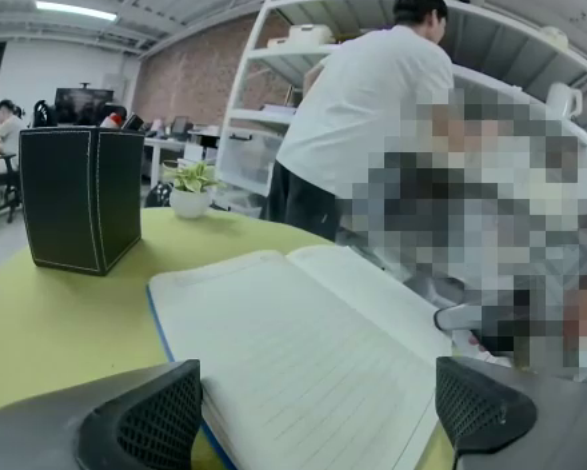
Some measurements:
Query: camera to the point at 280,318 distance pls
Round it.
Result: 15 centimetres or so.
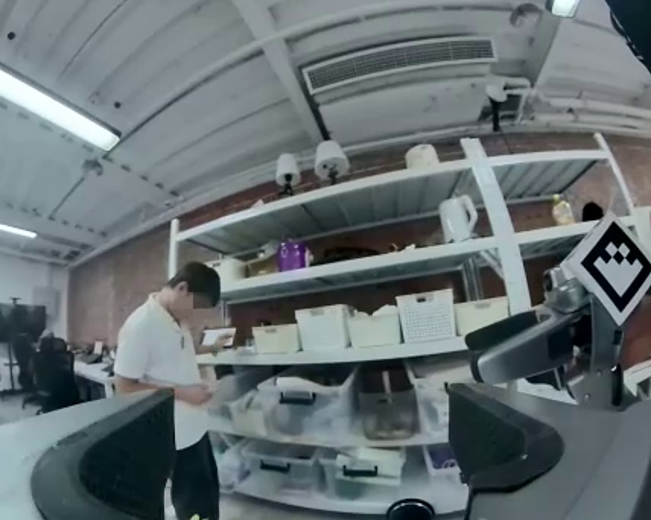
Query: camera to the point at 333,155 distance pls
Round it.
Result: 132 centimetres or so.
